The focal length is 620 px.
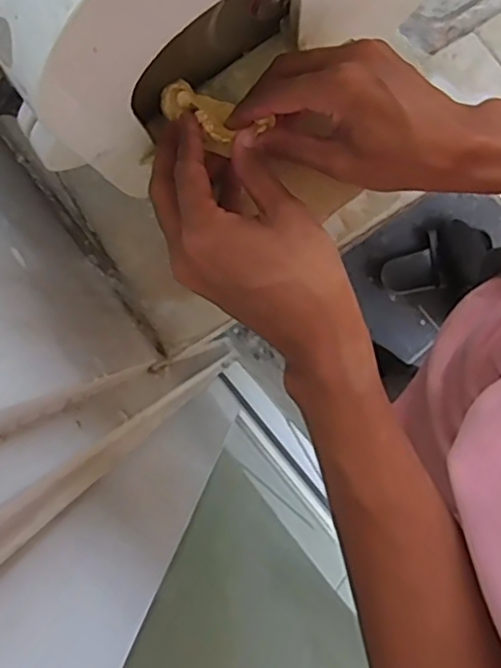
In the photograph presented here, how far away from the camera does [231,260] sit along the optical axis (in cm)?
31.4

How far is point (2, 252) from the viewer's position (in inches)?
13.72

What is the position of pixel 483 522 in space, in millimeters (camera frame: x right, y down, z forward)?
(115, 84, 338)

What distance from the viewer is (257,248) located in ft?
1.034

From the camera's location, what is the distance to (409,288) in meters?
1.329

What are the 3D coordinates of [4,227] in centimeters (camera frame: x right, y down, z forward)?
(-15.3, -7.1, 38.6)

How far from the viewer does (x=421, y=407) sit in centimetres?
52.4

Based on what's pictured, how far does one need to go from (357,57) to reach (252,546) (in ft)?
4.367

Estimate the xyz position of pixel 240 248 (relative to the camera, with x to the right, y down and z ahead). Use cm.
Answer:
(-0.5, -4.7, 31.4)

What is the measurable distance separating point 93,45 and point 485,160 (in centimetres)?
21.1

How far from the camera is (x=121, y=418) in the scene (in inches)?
16.37

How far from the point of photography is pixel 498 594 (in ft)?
1.034

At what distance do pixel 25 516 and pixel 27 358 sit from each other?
7.4 cm

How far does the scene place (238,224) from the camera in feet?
1.041

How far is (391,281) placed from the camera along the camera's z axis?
52.23 inches
